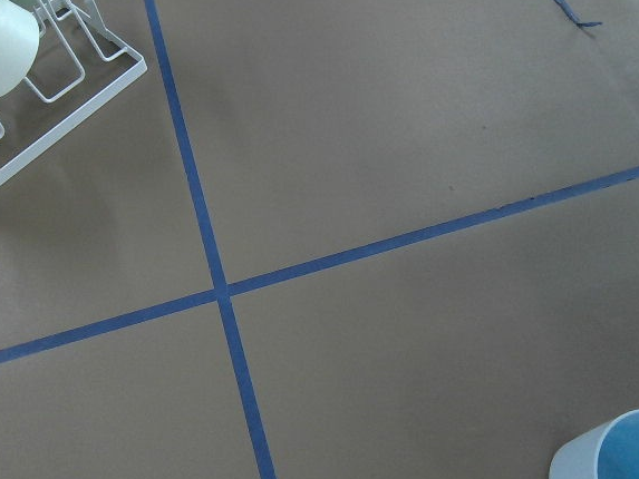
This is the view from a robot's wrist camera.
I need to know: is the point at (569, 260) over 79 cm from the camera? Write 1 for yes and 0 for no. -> 0
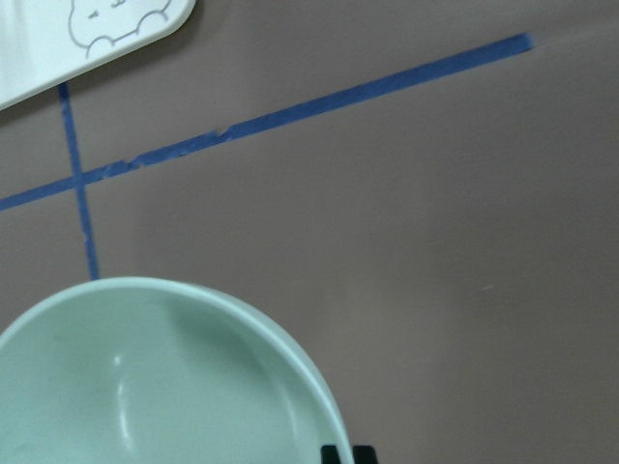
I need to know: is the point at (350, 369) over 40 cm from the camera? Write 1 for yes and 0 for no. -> 0
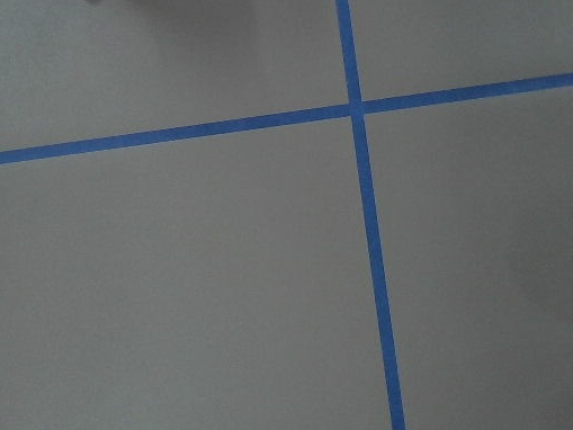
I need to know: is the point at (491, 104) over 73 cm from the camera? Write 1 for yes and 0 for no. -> 0
